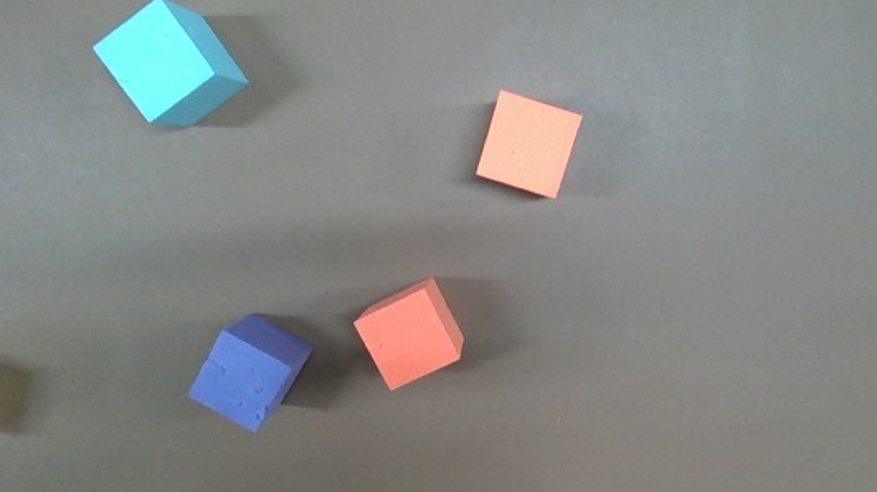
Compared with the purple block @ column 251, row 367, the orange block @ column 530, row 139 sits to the right in the photo.
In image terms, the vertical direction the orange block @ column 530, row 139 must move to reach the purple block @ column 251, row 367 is down.
